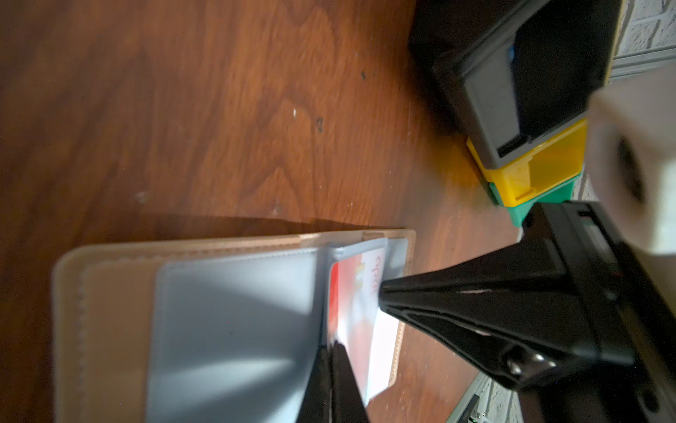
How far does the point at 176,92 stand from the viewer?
2.32 inches

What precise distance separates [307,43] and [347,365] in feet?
0.34

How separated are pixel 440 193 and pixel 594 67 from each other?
113mm

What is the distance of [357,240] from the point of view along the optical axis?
119mm

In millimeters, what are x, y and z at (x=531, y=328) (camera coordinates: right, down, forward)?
(81, 41, 95)

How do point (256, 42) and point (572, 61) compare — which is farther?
point (572, 61)

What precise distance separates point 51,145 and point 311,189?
6.7 cm

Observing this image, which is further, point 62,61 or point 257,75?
point 257,75

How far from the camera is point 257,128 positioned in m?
0.07

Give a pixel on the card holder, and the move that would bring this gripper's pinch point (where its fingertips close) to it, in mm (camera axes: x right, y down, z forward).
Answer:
(113, 311), offset (-51, -31, -38)

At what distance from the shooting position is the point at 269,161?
0.08 m

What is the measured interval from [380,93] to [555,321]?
11.9cm

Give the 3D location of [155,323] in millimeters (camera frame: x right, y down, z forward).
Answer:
(-47, 26, 62)

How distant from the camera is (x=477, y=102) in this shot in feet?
0.39

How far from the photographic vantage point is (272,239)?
8.4cm

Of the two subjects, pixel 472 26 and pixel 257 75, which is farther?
pixel 472 26

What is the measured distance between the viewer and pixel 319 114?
0.302 feet

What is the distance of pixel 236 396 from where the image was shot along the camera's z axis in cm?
8.3
